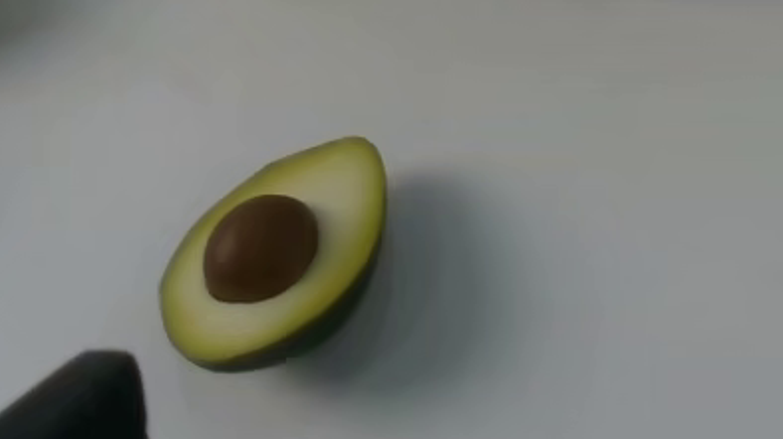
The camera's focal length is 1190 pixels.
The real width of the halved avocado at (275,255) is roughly 3.2 inches.
